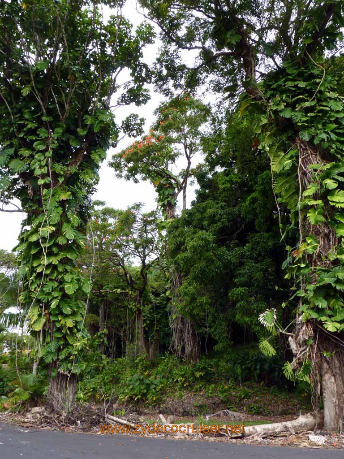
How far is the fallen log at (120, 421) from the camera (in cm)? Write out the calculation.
Edge pixels: (104, 416), (135, 428)
True span ≈ 43.0 cm
Apparent span = √((135 − 104)² + (428 − 416)²) = 33 px
Focal length ≈ 350 px
Depth = focal length × true span ÷ apparent span = 350 × 43.0 ÷ 33 = 456.1 cm
